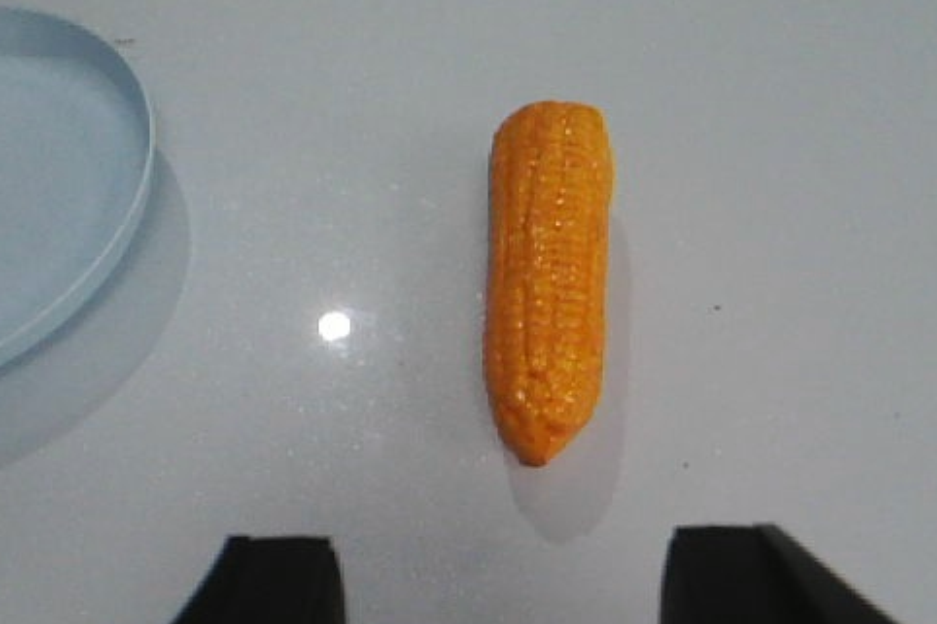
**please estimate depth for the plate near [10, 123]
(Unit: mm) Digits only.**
391

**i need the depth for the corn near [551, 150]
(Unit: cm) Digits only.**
32.4

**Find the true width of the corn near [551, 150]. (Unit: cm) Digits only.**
3.8

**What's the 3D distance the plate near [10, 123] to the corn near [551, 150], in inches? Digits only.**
8.9

